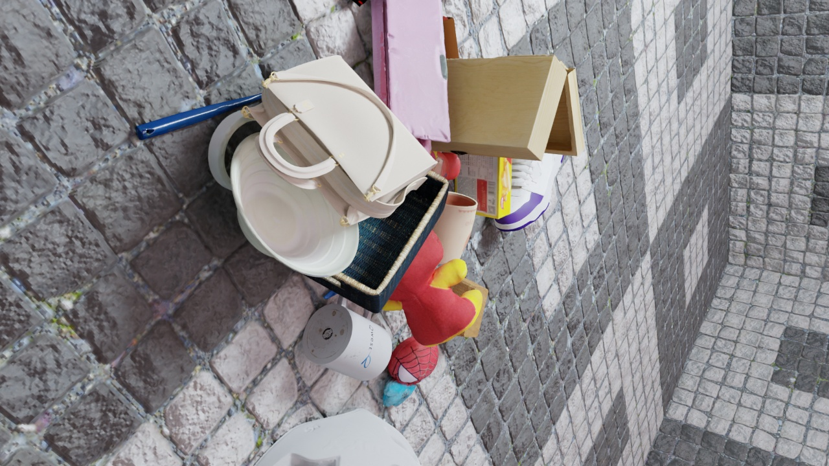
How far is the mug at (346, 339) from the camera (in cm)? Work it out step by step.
Edge pixels: (310, 316), (384, 370)
Real size ~ 12.7 cm
Size in pixels = sqrt((384 - 310)**2 + (370 - 316)**2) = 92 px
Focal length ~ 590 px
Depth = focal length * real size / size in pixels = 590 * 12.7 / 92 = 81.4 cm
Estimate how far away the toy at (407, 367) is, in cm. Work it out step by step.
Edge pixels: (413, 336), (385, 406)
Real size ~ 12.3 cm
Size in pixels = sqrt((413 - 385)**2 + (406 - 336)**2) = 75 px
Depth = focal length * real size / size in pixels = 590 * 12.3 / 75 = 96.8 cm
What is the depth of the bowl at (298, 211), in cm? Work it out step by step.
Edge pixels: (231, 160), (348, 266)
Real size ~ 17.6 cm
Size in pixels = sqrt((348 - 231)**2 + (266 - 160)**2) = 158 px
Depth = focal length * real size / size in pixels = 590 * 17.6 / 158 = 65.7 cm
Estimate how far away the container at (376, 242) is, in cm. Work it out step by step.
Edge pixels: (431, 171), (350, 301)
Real size ~ 19.6 cm
Size in pixels = sqrt((431 - 350)**2 + (301 - 171)**2) = 153 px
Depth = focal length * real size / size in pixels = 590 * 19.6 / 153 = 75.6 cm
